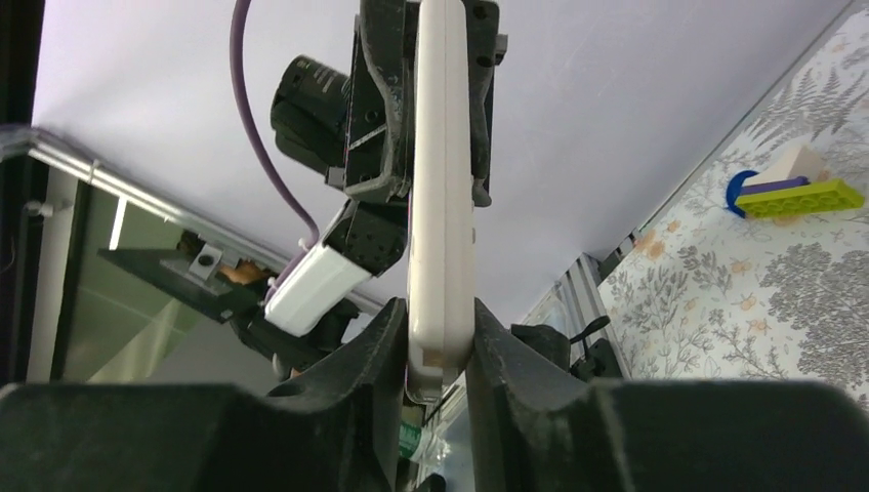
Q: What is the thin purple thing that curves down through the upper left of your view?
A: A cable
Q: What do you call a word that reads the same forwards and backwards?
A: A palindrome
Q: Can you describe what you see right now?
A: I see my black gripper fingers at the bottom, another robot arm with black parts and a long white piece in front of me, and a floral-patterned surface on the right with a few colourful objects on it.
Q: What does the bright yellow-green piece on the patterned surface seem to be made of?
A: Plastic
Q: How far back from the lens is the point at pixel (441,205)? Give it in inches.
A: 4.8 inches
